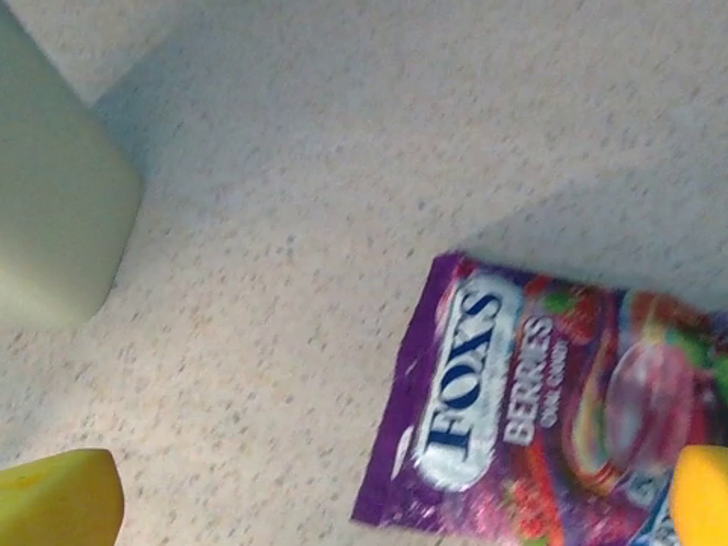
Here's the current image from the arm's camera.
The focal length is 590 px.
How far does the camera sit from point (x=112, y=286)? Answer in a sentence.
=> The distance between the lens and point (x=112, y=286) is 0.358 m.
From the camera, how far is point (x=250, y=276)? Answer in a sentence.
=> The picture puts point (x=250, y=276) at a depth of 0.340 m.
How far into the scene is the purple sweet packet seen at (x=580, y=419), counting from the camera? Answer in a sentence.
=> From where the picture was taken, the purple sweet packet seen at (x=580, y=419) is about 0.225 m away.
Which is closer: point (x=164, y=64), point (x=536, y=530)? Answer in a sentence.
=> Weighing point (x=164, y=64) against point (x=536, y=530) for camera distance, the nearer is point (x=536, y=530).
Under 0.2 m from the camera, point (x=91, y=421)?
=> no
Tell me the distance from the viewpoint to point (x=616, y=200). Answer in a sentence.
=> In this image, the depth of point (x=616, y=200) is roughly 0.313 m.
Guess how far point (x=168, y=513) is from the lens. Answer in a sentence.
=> The estimated depth of point (x=168, y=513) from the camera is 0.283 m.
